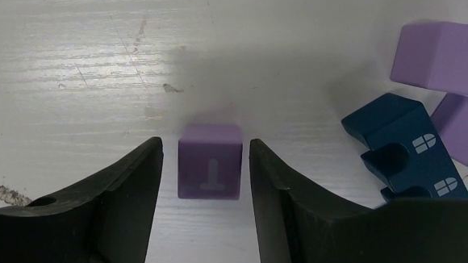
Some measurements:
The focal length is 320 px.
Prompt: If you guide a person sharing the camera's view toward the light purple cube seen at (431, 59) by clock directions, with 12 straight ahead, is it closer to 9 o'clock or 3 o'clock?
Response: 3 o'clock.

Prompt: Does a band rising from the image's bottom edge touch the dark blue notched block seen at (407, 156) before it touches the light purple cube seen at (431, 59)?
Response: Yes.

